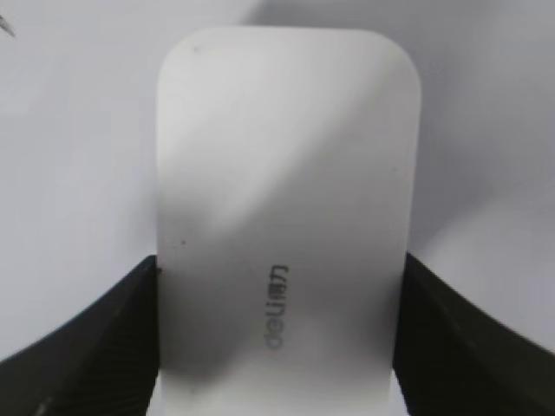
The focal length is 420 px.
Operator: Farther one, the eraser at (282, 199) or the spot at pixel (94, 152)?
Options: the spot at pixel (94, 152) | the eraser at (282, 199)
Robot: the spot at pixel (94, 152)
Operator: How far off is the spot at pixel (50, 269) from whoever took this picture?
Options: 54 cm | 17 cm | 30 cm
Robot: 17 cm
Operator: What's the as-the-crow-flies distance from the spot at pixel (453, 145) to the eraser at (282, 199)?
Options: 9 cm | 25 cm | 42 cm | 15 cm
Robot: 9 cm
Operator: Camera-to-spot at pixel (413, 376) range?
Options: 10 cm | 21 cm
Robot: 10 cm
Operator: Give me the range from the camera to the spot at pixel (453, 145).
Options: 16 cm | 31 cm
Robot: 16 cm
